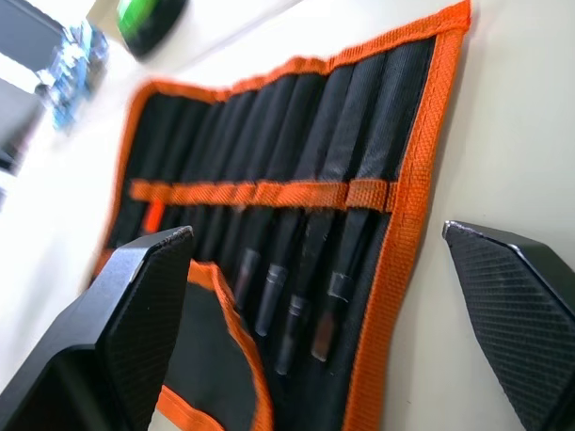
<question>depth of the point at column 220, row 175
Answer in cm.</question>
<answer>About 18.5 centimeters</answer>
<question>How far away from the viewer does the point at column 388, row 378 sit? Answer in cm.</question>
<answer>About 10.1 centimeters</answer>
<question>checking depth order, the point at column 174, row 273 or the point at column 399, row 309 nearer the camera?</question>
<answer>The point at column 174, row 273</answer>
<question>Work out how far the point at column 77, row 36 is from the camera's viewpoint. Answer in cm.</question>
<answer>About 59.8 centimeters</answer>
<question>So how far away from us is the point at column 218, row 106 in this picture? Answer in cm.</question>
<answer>About 21.1 centimeters</answer>
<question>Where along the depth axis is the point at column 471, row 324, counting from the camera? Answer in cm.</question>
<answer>About 9.1 centimeters</answer>
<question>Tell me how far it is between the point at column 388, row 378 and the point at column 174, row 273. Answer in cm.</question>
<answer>About 6.4 centimeters</answer>
